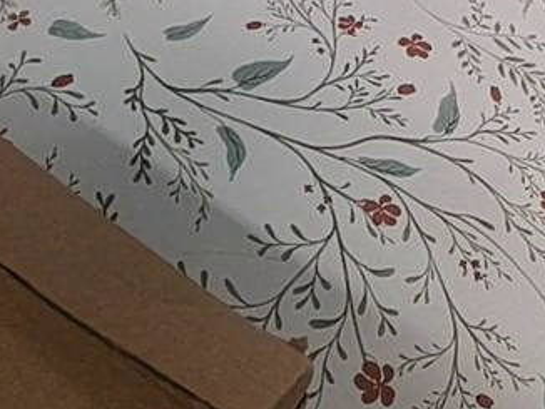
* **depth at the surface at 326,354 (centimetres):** 22.2
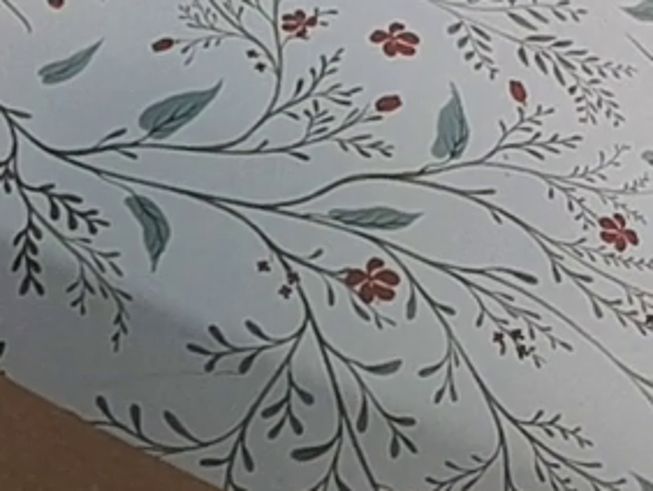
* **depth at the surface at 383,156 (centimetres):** 26.3
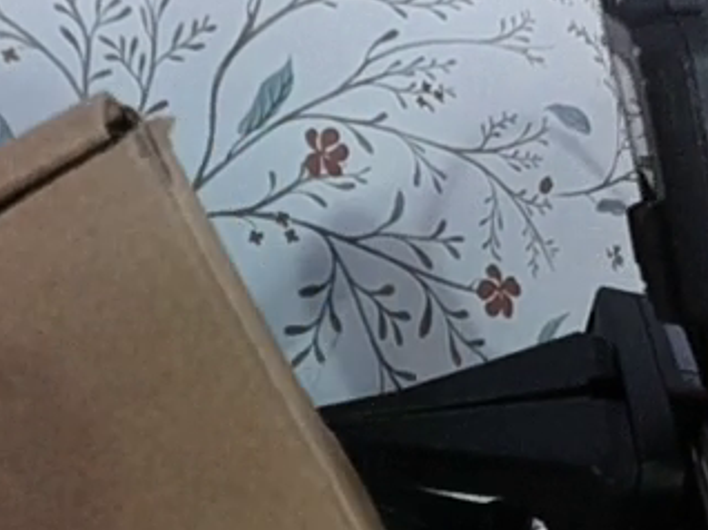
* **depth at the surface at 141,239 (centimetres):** 8.4
